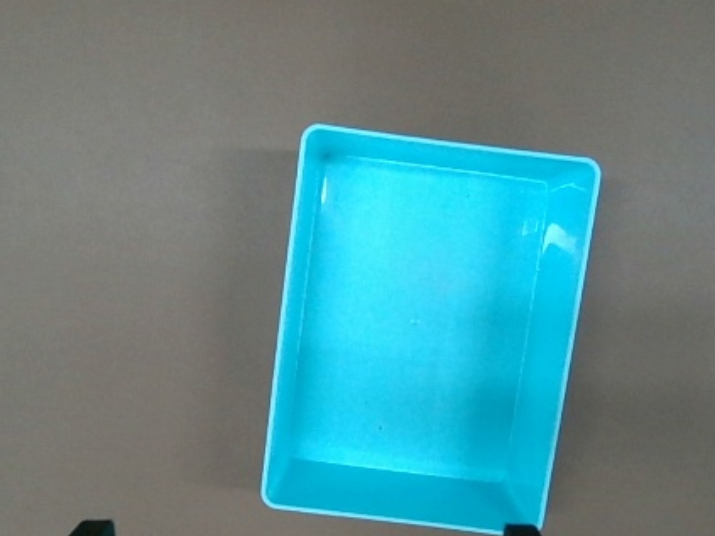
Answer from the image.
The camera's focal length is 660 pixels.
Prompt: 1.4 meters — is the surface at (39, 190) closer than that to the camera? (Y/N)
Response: Y

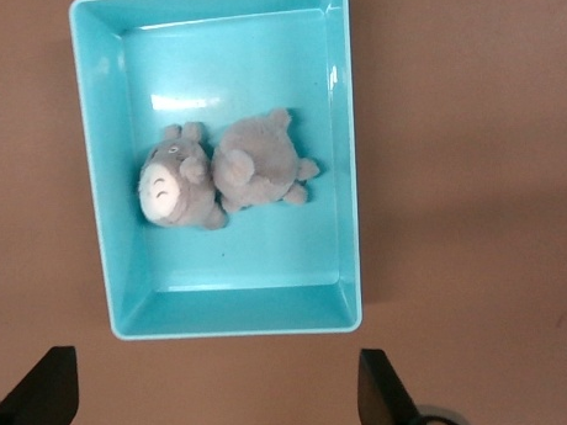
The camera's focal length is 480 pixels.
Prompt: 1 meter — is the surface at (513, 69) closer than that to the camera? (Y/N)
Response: Y

